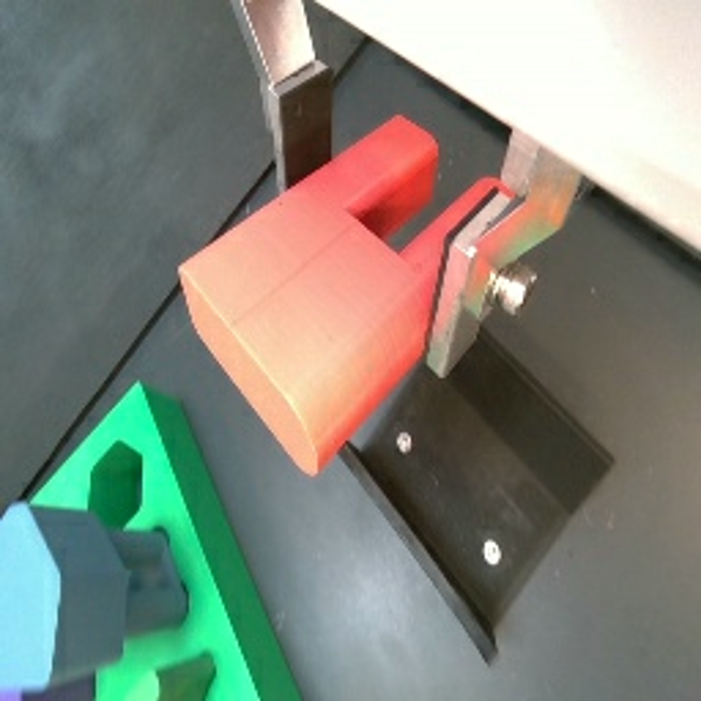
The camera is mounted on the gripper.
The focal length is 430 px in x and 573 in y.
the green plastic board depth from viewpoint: 30.8 centimeters
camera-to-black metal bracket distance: 28.3 centimeters
